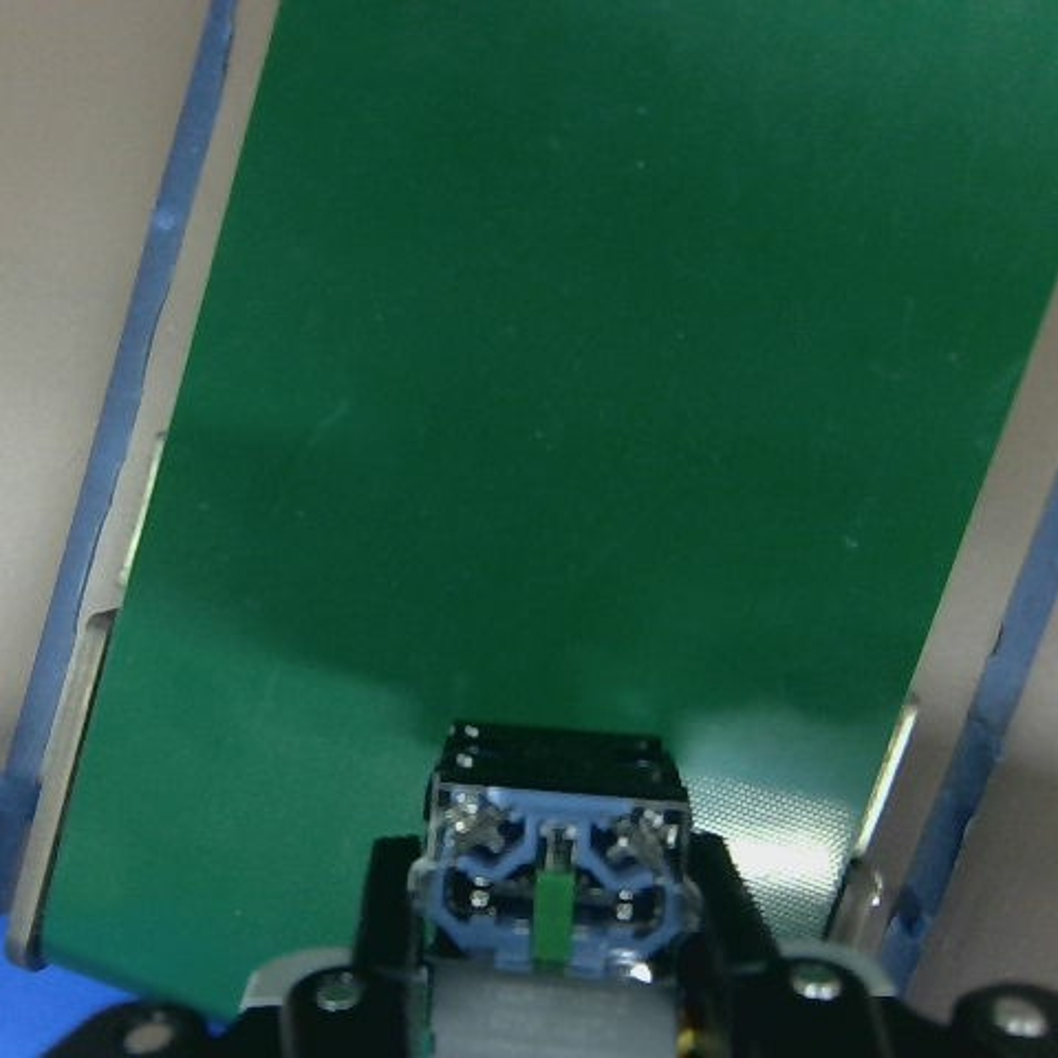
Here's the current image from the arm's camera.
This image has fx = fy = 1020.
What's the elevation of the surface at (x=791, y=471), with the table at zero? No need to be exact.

7 centimetres

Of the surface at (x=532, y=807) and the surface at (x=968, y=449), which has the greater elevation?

the surface at (x=532, y=807)

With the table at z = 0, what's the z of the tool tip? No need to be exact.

11 centimetres

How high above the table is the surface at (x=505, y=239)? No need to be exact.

7 centimetres

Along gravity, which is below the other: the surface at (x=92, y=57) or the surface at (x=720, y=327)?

the surface at (x=92, y=57)

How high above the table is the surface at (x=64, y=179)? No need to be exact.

0 centimetres

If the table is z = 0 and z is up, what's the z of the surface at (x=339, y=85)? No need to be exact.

7 centimetres

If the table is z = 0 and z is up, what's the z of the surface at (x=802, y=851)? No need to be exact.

7 centimetres

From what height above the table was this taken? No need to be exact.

26 centimetres

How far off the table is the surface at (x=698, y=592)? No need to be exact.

7 centimetres

